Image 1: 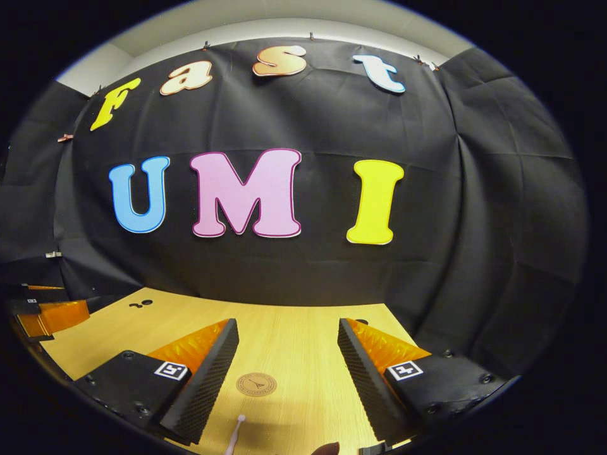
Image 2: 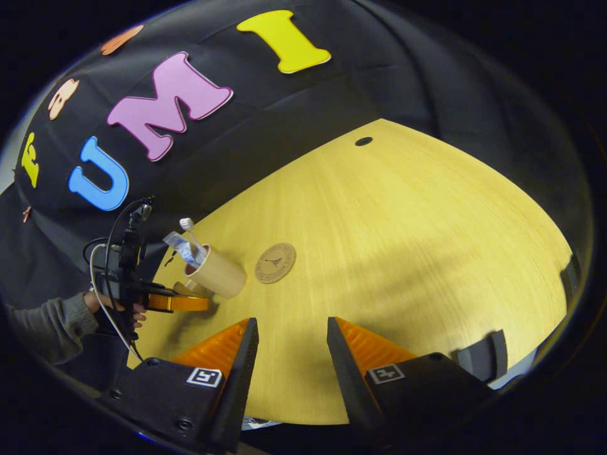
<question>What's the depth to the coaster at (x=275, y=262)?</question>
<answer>35.1 cm</answer>
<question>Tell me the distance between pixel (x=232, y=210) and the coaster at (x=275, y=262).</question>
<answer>39.9 cm</answer>
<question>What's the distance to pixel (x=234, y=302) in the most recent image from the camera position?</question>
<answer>33.6 cm</answer>
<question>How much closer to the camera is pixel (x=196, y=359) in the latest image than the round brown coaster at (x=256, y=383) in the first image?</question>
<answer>22.8 cm</answer>
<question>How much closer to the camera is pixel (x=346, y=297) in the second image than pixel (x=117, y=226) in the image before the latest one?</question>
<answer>37.1 cm</answer>
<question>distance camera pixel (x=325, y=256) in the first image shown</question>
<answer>68.1 cm</answer>
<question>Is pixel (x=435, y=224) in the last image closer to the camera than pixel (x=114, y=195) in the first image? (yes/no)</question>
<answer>yes</answer>
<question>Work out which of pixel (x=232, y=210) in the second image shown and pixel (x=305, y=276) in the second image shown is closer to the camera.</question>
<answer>pixel (x=305, y=276) in the second image shown</answer>
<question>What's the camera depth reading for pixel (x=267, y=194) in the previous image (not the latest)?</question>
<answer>62.0 cm</answer>
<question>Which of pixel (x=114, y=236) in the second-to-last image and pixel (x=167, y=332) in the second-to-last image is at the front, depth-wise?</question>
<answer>pixel (x=167, y=332) in the second-to-last image</answer>
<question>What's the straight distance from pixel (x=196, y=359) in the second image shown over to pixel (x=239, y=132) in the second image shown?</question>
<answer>65.5 cm</answer>
